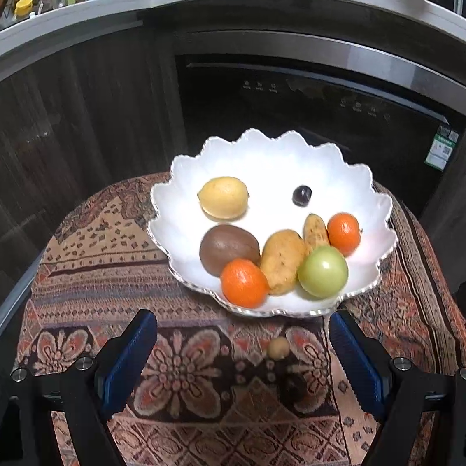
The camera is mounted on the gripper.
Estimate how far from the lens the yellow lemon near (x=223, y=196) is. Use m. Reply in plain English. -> The estimated depth of the yellow lemon near (x=223, y=196) from the camera is 0.30 metres.
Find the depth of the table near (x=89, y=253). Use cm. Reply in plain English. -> Measured from the camera, the table near (x=89, y=253) is 31 centimetres away.
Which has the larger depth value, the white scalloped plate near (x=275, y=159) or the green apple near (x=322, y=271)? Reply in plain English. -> When the white scalloped plate near (x=275, y=159) and the green apple near (x=322, y=271) are compared by camera distance, the farther is the white scalloped plate.
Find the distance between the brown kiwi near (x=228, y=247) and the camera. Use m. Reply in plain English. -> The distance from the camera to the brown kiwi near (x=228, y=247) is 0.25 metres.
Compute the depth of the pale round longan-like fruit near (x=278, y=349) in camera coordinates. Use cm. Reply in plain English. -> The distance from the camera to the pale round longan-like fruit near (x=278, y=349) is 22 centimetres.
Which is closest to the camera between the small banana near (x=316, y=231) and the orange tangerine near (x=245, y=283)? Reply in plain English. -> Of the small banana near (x=316, y=231) and the orange tangerine near (x=245, y=283), the shallower in depth is the orange tangerine.
